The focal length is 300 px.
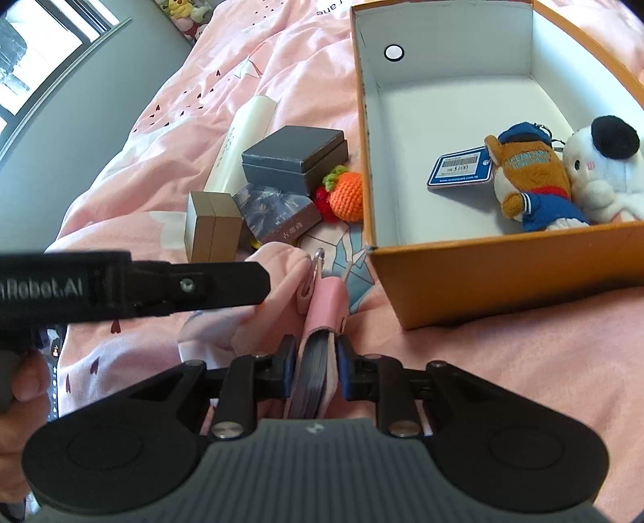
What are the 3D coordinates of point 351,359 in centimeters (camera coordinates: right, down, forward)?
(1.2, 3.1, 10.2)

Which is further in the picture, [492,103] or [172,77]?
[172,77]

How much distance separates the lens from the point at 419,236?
0.735 ft

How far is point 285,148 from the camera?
0.25 metres

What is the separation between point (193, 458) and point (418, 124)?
322 millimetres

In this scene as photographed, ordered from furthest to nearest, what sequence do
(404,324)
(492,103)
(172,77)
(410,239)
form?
(172,77)
(492,103)
(410,239)
(404,324)

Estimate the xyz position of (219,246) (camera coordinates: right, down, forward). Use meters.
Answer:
(-0.088, -0.022, 0.262)

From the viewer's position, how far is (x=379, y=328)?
0.21m

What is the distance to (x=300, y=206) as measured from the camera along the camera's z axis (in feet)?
0.82

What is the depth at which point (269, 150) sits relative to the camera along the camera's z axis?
0.833ft

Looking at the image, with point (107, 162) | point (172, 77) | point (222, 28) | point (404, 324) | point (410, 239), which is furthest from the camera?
point (107, 162)

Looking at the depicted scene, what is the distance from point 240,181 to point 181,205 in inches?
3.63

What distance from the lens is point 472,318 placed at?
6.48 inches

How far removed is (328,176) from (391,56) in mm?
187

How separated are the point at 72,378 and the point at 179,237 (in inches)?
7.32

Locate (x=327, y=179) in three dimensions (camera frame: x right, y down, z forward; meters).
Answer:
(0.008, -0.076, 0.243)

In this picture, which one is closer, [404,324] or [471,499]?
[471,499]

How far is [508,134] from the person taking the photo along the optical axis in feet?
0.57

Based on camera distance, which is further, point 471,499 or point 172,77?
point 172,77

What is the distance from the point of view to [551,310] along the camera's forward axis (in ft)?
0.44

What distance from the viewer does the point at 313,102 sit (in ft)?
1.04

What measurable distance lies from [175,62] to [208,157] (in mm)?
1788

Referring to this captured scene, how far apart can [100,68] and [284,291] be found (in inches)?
70.59
